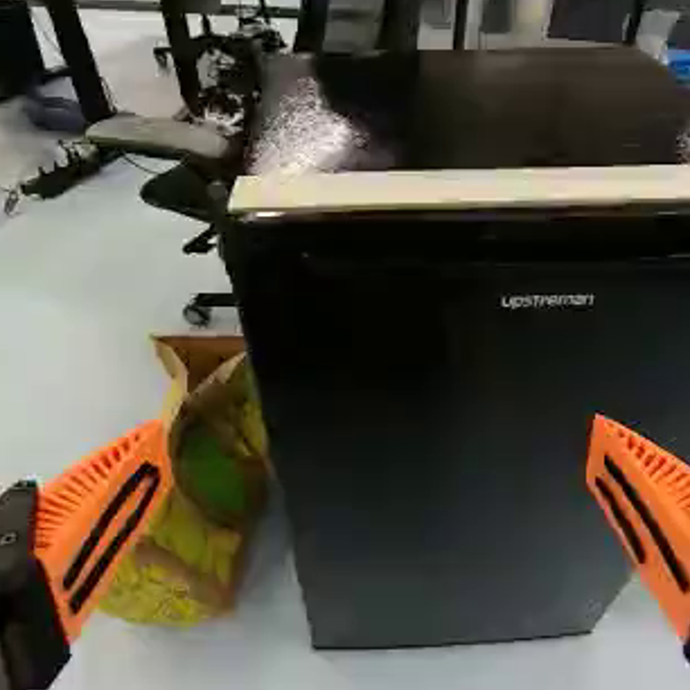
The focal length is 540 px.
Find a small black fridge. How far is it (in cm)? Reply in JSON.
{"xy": [490, 249], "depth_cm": 37.8}
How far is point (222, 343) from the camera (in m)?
0.98
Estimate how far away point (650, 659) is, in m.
0.86
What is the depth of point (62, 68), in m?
3.14
